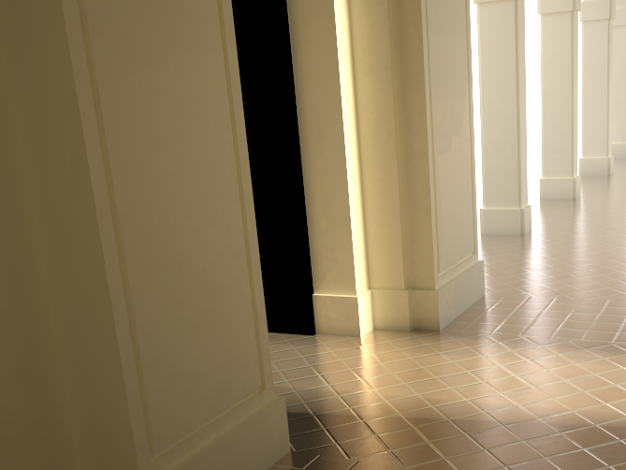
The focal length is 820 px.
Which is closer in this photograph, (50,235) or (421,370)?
(50,235)

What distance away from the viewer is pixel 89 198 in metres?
4.27

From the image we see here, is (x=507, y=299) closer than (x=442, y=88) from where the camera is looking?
No

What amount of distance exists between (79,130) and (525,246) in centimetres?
910

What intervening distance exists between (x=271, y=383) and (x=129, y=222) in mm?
1762

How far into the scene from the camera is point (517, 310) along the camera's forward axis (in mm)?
8845

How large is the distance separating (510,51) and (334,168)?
571 centimetres

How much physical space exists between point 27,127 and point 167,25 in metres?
0.96

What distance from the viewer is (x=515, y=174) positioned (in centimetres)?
1300

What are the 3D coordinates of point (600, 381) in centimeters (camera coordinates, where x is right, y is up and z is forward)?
(237, -120, 655)

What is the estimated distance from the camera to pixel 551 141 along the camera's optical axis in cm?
1641

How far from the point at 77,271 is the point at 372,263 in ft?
14.8

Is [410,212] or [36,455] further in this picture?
[410,212]

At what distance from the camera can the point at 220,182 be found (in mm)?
5171

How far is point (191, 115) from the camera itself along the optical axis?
493cm

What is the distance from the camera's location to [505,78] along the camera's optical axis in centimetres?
1281

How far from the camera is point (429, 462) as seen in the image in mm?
5398

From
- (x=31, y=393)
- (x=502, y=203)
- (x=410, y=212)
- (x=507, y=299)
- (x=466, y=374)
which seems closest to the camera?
(x=31, y=393)

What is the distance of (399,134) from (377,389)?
2689mm

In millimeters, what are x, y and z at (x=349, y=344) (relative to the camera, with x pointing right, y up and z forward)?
(366, -1097, 8192)

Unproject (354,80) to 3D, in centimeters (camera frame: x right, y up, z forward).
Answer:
(41, 150, 826)

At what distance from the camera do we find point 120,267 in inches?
175

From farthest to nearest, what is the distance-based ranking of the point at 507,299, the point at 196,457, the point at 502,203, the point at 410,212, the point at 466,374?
the point at 502,203, the point at 507,299, the point at 410,212, the point at 466,374, the point at 196,457
